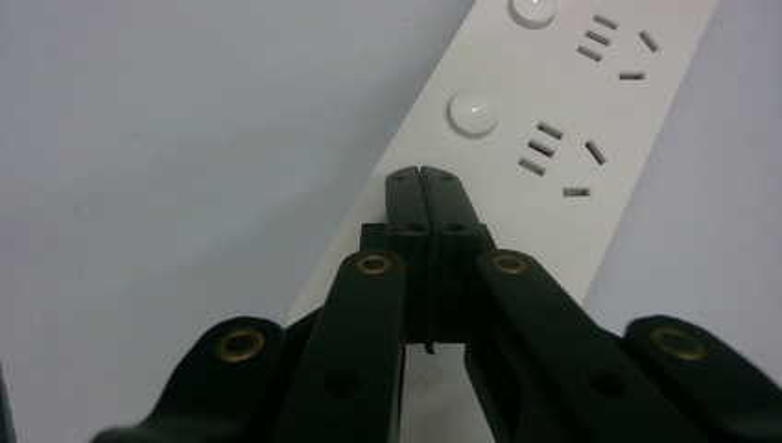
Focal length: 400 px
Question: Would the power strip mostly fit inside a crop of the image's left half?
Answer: no

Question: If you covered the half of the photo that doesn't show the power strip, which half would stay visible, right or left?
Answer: right

